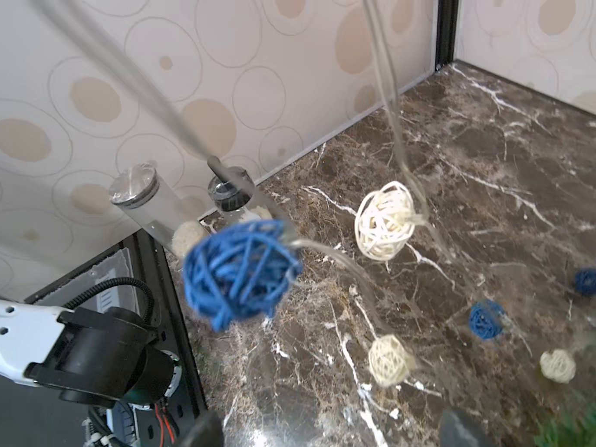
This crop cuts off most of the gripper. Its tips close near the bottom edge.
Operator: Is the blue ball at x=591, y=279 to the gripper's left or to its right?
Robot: Right
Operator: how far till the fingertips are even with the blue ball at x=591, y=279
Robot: About 9.1 inches
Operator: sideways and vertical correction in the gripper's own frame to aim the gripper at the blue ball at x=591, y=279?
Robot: 11.7 inches to the right / 3.2 inches down
